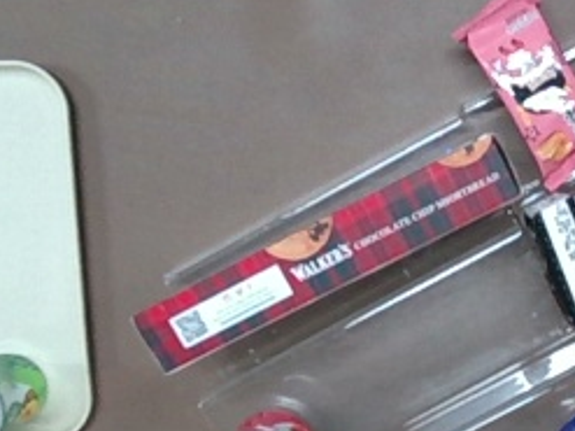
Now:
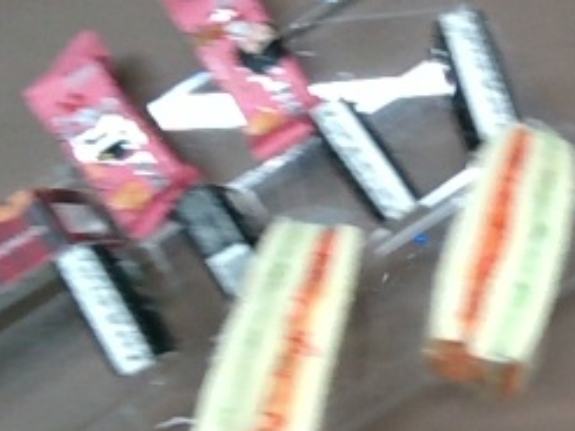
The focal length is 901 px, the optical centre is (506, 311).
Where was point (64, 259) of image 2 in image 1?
[544, 211]
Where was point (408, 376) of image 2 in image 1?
out of view
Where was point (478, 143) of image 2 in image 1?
out of view
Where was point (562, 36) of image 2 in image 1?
out of view
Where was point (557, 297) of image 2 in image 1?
out of view
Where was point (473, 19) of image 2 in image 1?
out of view
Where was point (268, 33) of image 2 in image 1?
out of view
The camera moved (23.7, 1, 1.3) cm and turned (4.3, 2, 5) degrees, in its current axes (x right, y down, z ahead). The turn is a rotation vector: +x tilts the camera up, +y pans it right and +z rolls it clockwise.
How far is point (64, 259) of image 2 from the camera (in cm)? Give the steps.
Same point in image 1: (544, 211)
Lens distortion: small
With the camera's turn undone = (544, 211) rotated by (-4.3, -2, -5) degrees = (507, 277)
Parallax in x = 507 − 64 = 443 px
Pixels from centre = 507 − 506 = 1 px
Depth = (focal length × move right − pixels from centre × move ahead) ÷ parallax = (901 × 23.7 − 1 × 1.3) ÷ 443 = (21353.7 − 1.3) ÷ 443 = 21352.4 ÷ 443 = 48.2 cm
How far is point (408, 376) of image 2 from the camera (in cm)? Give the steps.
Same point in image 1: out of view, so can't triangulate
Depth ≈ 63.1 cm
